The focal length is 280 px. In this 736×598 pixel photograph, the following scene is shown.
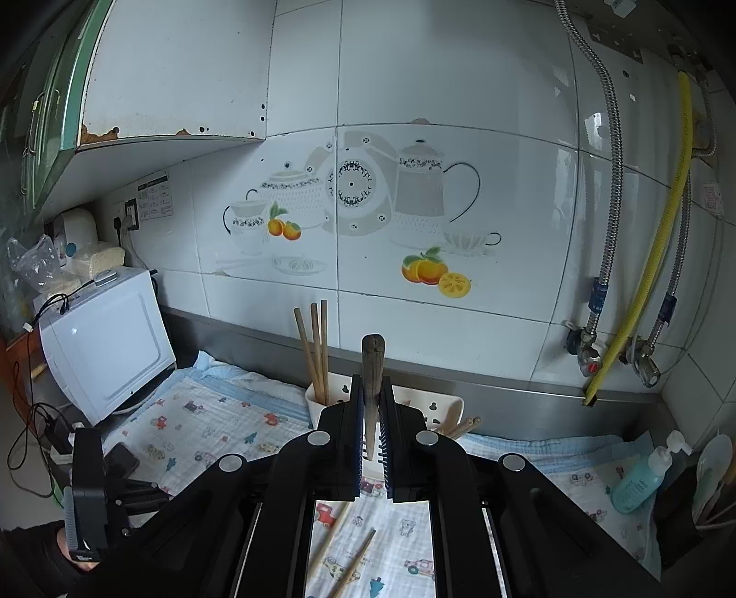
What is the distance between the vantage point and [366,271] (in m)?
0.41

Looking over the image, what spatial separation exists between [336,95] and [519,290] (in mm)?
376

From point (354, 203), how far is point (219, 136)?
0.22 m

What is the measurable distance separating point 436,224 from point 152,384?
2.237 ft

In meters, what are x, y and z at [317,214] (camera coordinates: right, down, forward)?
(-0.074, -0.146, 0.399)

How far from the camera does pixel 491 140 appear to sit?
281 millimetres

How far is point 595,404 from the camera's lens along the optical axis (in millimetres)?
348

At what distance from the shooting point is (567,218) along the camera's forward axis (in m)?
0.29

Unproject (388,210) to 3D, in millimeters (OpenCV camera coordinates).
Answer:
(28, -139, 366)

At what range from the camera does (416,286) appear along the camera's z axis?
0.40 m

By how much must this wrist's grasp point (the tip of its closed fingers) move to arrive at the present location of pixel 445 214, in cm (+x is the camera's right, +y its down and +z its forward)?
(10.1, -16.5, 21.5)

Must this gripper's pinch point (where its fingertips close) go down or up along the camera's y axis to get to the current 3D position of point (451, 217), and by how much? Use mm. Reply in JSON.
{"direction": "up", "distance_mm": 161}

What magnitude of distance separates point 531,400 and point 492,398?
6.8cm

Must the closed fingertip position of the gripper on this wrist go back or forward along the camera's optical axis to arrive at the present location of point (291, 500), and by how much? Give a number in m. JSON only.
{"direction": "back", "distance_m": 0.078}

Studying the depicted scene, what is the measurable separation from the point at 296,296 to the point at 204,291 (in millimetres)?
251

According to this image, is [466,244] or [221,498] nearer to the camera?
[221,498]

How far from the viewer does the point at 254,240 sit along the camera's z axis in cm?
45.4

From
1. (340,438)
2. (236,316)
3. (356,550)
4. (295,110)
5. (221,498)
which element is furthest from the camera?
(236,316)

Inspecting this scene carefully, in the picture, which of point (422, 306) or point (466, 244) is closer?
point (466, 244)

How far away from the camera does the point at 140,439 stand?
37.2 cm

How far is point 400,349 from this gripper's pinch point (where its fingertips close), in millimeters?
330

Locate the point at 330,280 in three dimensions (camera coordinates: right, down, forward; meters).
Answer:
(-0.057, -0.051, 0.442)

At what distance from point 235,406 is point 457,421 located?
410 millimetres

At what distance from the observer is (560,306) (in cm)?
33.8

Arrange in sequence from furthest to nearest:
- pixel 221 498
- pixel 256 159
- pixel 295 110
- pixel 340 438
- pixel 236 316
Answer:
1. pixel 236 316
2. pixel 256 159
3. pixel 295 110
4. pixel 340 438
5. pixel 221 498

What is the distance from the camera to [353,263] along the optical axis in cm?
41.6

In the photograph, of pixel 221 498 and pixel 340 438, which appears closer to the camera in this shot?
pixel 221 498
